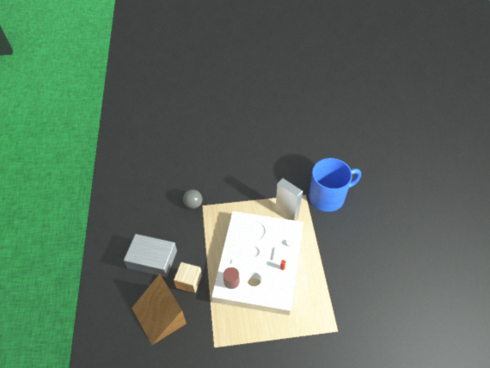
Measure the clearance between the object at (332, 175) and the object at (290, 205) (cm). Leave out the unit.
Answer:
4.6
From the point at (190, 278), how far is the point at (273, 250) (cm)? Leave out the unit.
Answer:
17.0
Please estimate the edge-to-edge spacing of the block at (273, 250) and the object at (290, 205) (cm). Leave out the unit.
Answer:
0.9
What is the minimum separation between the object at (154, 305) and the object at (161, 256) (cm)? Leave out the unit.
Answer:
2.3
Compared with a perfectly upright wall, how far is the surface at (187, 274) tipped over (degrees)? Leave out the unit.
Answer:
90
